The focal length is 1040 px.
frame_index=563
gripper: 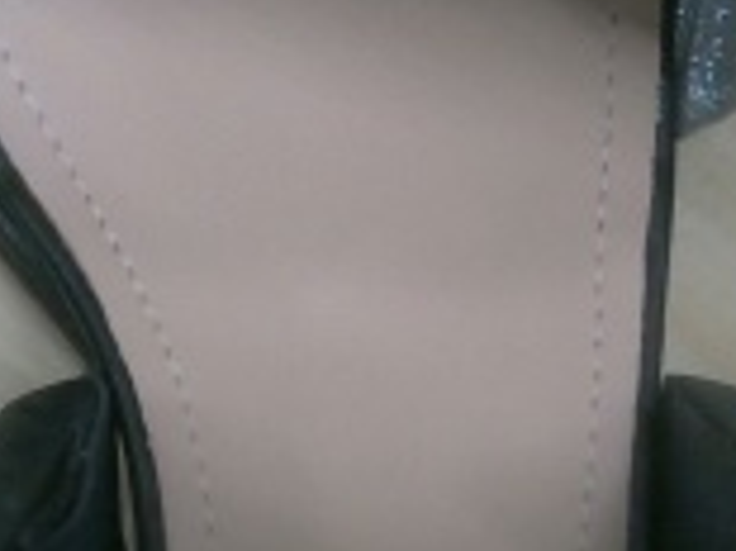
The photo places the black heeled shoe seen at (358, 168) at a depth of 3.8 in.
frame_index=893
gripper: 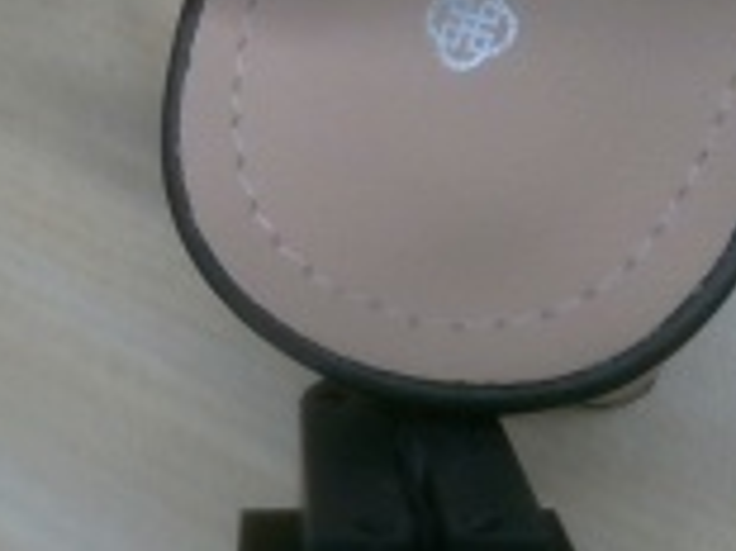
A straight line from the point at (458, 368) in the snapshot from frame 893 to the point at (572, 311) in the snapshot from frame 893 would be 0.4 in long.
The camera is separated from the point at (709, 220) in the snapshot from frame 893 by 3.4 in.
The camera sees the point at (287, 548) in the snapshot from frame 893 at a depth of 3.3 in.
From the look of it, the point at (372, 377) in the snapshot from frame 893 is 3.5 in from the camera.
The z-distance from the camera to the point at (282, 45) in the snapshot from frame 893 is 3.8 in.
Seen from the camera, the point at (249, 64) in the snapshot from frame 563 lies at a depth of 3.8 in.
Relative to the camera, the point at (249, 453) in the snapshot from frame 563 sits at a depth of 3.6 in.
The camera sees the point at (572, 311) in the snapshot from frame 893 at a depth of 3.4 in.
